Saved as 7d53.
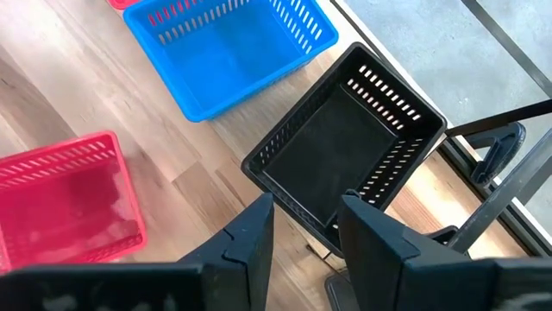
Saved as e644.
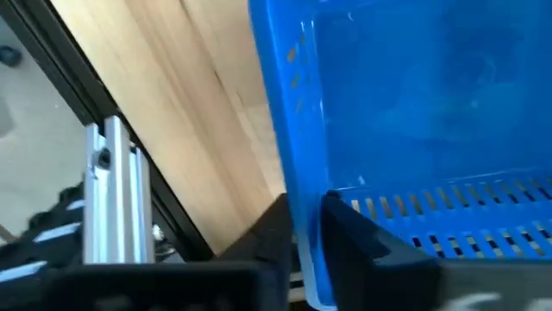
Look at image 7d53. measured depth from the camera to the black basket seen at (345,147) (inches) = 11.9
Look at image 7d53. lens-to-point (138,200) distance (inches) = 11.9
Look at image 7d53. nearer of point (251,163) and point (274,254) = point (251,163)
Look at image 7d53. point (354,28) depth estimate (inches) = 13.1
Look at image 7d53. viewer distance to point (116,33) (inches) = 13.0
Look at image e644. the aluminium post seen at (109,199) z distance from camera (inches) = 5.0
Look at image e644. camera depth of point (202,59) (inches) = 4.7
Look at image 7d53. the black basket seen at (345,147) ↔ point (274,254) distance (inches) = 5.6
